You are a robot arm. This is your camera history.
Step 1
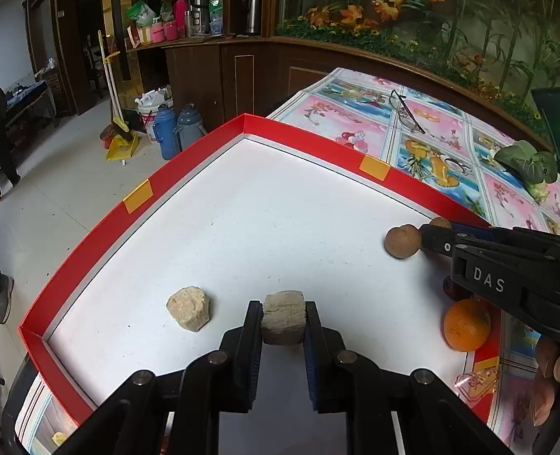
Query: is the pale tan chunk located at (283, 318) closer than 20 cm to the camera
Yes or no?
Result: Yes.
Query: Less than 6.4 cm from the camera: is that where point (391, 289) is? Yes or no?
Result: No.
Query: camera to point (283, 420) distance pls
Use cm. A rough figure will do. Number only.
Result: 10
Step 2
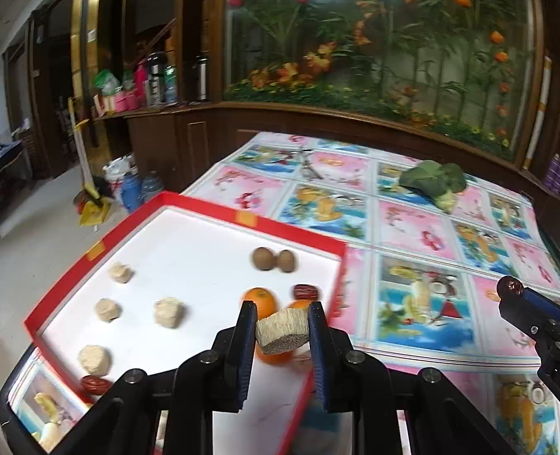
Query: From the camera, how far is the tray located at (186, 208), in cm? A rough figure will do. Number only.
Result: 32
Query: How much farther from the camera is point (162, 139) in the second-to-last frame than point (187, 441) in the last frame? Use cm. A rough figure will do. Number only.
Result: 130
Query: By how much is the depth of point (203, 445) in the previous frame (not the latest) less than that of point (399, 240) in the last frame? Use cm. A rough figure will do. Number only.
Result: 28
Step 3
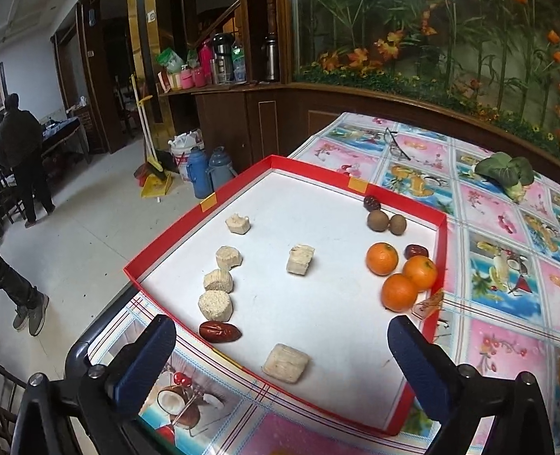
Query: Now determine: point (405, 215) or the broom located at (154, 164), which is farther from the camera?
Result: broom located at (154, 164)
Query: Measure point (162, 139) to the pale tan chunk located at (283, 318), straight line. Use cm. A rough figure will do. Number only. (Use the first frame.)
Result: 153
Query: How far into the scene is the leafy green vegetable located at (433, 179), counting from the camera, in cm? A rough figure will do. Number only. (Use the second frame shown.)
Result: 40
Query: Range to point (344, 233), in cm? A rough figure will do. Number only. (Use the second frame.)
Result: 33
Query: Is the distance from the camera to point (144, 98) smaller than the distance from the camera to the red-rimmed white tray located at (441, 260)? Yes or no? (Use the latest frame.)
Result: No.
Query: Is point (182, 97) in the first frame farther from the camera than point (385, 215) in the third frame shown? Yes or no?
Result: Yes.
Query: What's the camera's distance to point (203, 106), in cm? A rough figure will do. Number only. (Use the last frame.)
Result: 143
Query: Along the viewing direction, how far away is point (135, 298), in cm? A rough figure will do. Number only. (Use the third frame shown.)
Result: 21
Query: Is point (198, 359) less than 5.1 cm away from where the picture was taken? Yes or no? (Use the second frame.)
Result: No.
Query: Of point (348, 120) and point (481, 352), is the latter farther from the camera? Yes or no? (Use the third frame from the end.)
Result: No.
